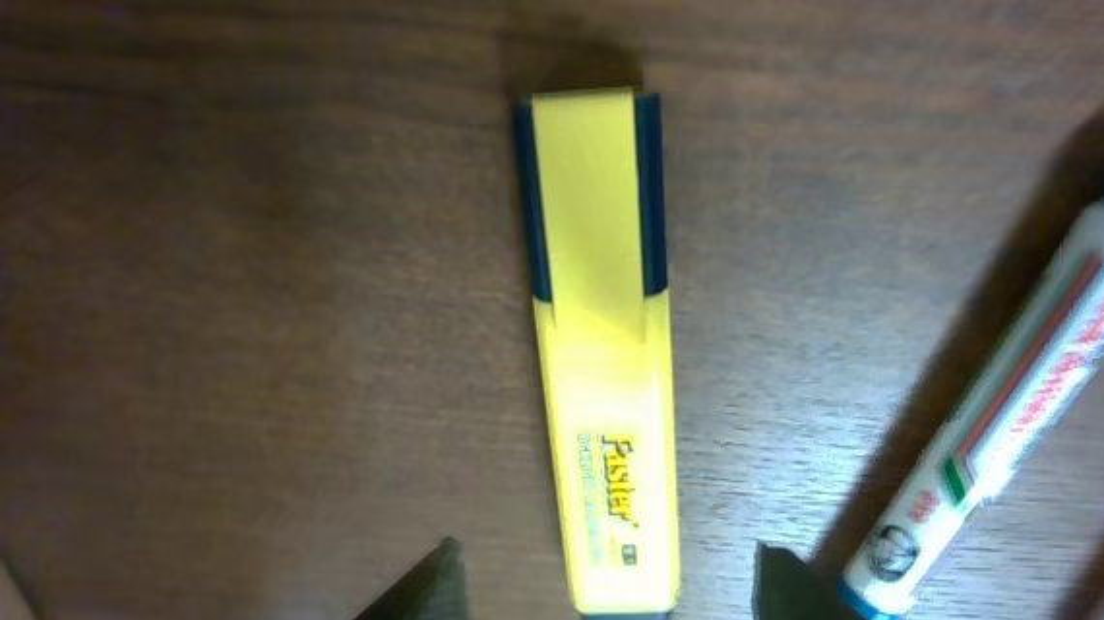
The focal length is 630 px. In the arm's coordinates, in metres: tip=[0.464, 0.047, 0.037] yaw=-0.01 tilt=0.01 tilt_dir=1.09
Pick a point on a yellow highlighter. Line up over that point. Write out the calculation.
Yellow highlighter: pixel (587, 132)
Where the gripper would land: (613, 457)
Gap right in the image ~ -0.004 m
Gap up in the image ~ 0.061 m
Image right, in the arm's axes = (cos(yaw), sin(yaw)) = (cos(-0.01), sin(-0.01)) = (1.000, -0.010)
Image up, in the arm's axes = (-sin(yaw), cos(yaw)) = (0.010, 1.000)
Move = gap right * image right + gap up * image up = -0.004 * (1.000, -0.010) + 0.061 * (0.010, 1.000) = (-0.003, 0.061) m
Goal = tip + move = (0.464, 0.047) + (-0.003, 0.061) = (0.461, 0.108) m
Length of the move = sqrt((-0.003)**2 + 0.061**2) = 0.061 m
Lined up to begin with (within 0.02 m)? 0.061 >= 0.02, so no
